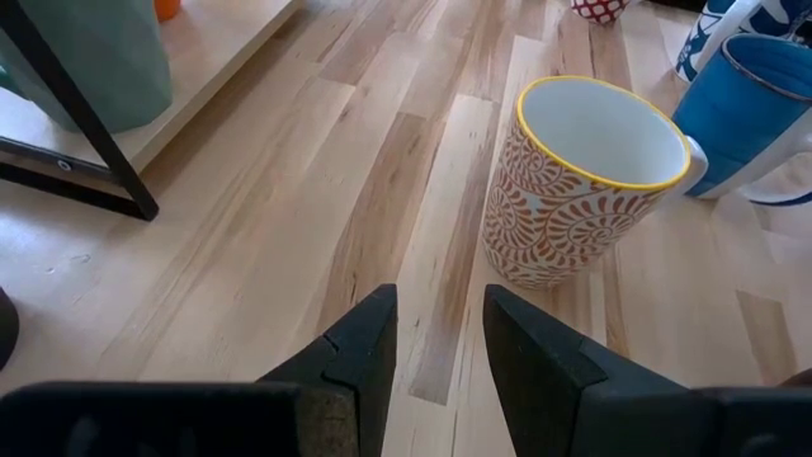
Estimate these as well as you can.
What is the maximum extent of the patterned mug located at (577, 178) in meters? roughly 0.119 m
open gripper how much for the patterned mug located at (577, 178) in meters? roughly 0.084 m
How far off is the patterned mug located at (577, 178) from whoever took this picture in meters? roughly 0.179 m
